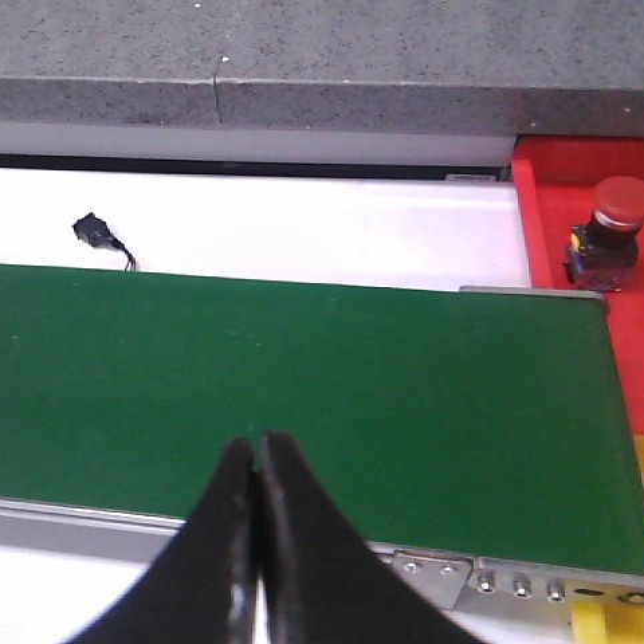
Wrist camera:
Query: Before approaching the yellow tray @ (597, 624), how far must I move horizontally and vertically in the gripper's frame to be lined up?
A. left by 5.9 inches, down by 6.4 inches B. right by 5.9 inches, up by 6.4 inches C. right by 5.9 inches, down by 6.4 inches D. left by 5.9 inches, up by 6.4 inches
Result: C
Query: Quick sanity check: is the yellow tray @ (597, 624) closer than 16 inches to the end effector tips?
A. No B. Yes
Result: B
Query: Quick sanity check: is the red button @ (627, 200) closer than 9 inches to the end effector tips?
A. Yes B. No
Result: B
